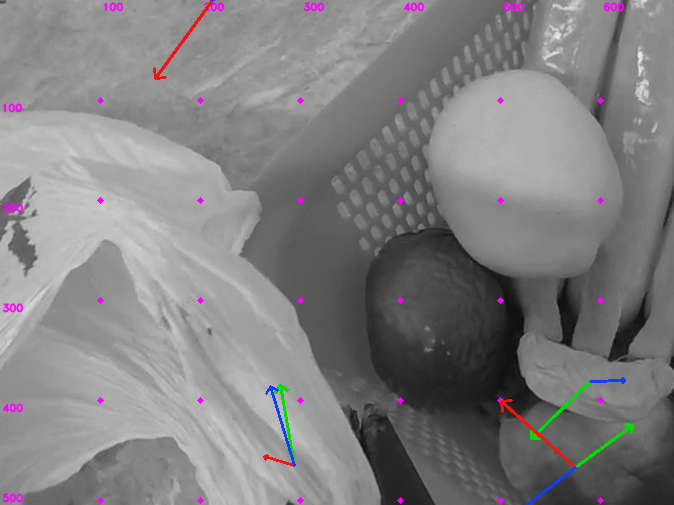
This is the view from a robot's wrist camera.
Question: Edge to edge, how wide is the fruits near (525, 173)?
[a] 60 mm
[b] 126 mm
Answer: a

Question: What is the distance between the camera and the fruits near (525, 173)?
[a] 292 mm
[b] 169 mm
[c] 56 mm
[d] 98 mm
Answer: b

